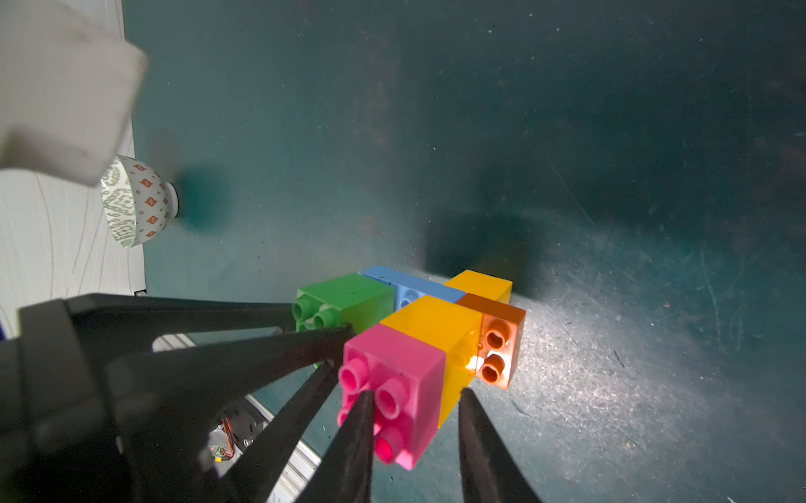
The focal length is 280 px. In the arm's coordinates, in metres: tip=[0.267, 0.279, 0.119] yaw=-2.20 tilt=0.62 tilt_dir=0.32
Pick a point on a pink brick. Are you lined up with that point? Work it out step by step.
Pink brick: at (393, 352)
Going straight down, the gripper lands at: (410, 408)
Offset right in the picture ≈ -0.006 m
Offset up in the picture ≈ 0.017 m
Picture right, in the arm's axes = (cos(yaw), sin(yaw)) = (cos(-2.20), sin(-2.20)) = (-0.589, -0.808)
Picture up, in the arm's axes = (-sin(yaw), cos(yaw)) = (0.808, -0.589)
Move = offset right × picture right + offset up × picture up = -0.006 × (-0.589, -0.808) + 0.017 × (0.808, -0.589) = (0.017, -0.005) m
New position = tip + move = (0.267, 0.279) + (0.017, -0.005) = (0.284, 0.274) m
Distance to move = √(0.017² + (-0.005)²) = 0.018 m
Lined up (within 0.02 m)? 0.018 < 0.02, so yes
